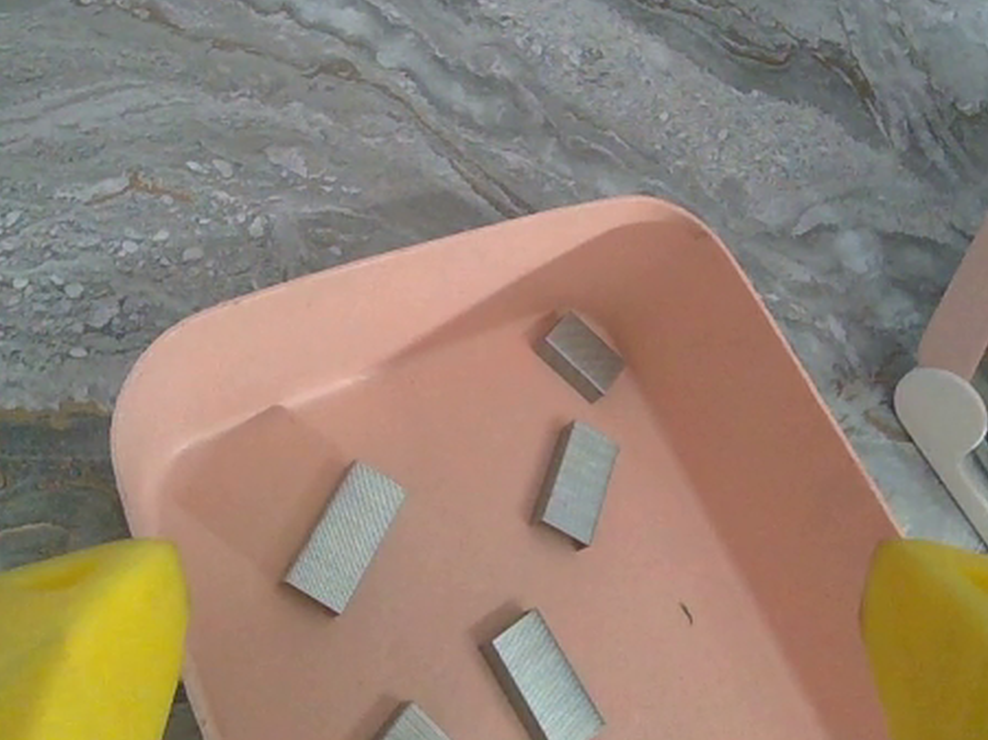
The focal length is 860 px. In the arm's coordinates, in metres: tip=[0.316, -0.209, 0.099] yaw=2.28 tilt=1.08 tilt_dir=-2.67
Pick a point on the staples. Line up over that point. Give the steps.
Staples: pixel (579, 482)
Going straight down, the gripper lands at: (340, 683)
Offset right in the picture ~ 0.048 m
Offset up in the picture ~ 0.043 m
Picture right, in the arm's axes = (cos(yaw), sin(yaw)) = (cos(2.28), sin(2.28)) = (-0.651, 0.759)
Picture up, in the arm's axes = (-sin(yaw), cos(yaw)) = (-0.759, -0.651)
Move = offset right * picture right + offset up * picture up = 0.048 * (-0.651, 0.759) + 0.043 * (-0.759, -0.651) = (-0.064, 0.008) m
Target = tip + move = (0.316, -0.209) + (-0.064, 0.008) = (0.252, -0.201) m
Distance to move = sqrt((-0.064)**2 + 0.008**2) = 0.064 m
Lined up already (within 0.02 m)? 0.064 >= 0.02, so no
